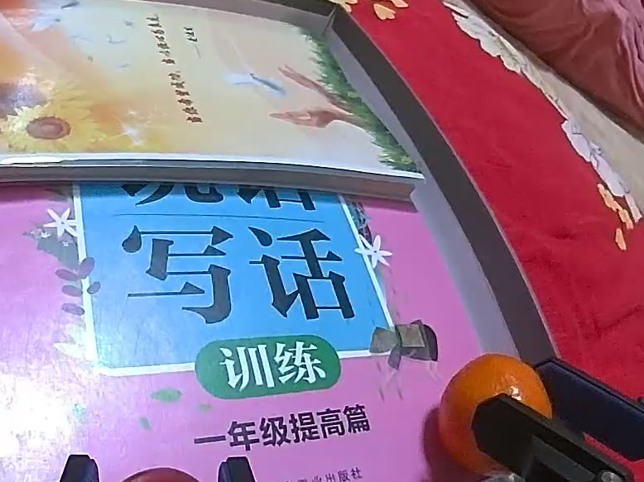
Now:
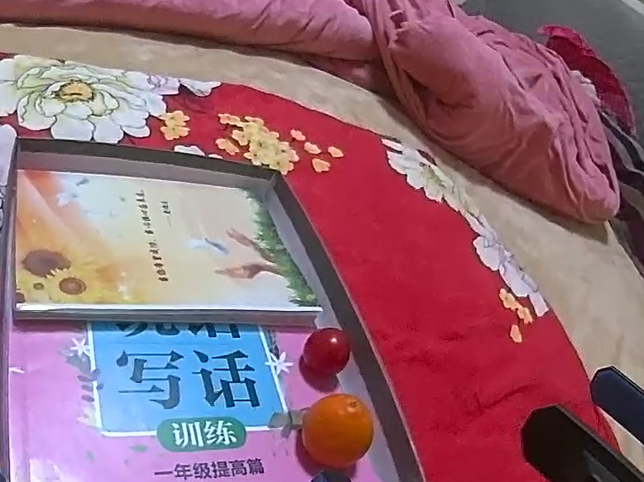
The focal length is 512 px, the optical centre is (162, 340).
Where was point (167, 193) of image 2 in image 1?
[191, 19]
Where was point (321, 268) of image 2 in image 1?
[413, 125]
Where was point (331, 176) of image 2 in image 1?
[398, 25]
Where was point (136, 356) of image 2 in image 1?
[155, 236]
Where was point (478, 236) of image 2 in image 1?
[564, 119]
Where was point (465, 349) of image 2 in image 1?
[578, 251]
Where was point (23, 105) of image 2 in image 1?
out of view
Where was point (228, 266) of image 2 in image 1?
[287, 110]
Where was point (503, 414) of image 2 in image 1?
[620, 341]
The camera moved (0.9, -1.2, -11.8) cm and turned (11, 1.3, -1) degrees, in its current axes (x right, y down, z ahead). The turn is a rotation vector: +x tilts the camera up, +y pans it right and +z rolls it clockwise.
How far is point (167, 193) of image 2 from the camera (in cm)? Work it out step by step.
Match in image 1: (191, 19)
Lens distortion: too large to triangulate
Estimated depth ≈ 38.6 cm
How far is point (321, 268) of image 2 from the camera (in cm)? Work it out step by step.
Match in image 1: (413, 125)
Lens distortion: too large to triangulate
Estimated depth ≈ 36.3 cm
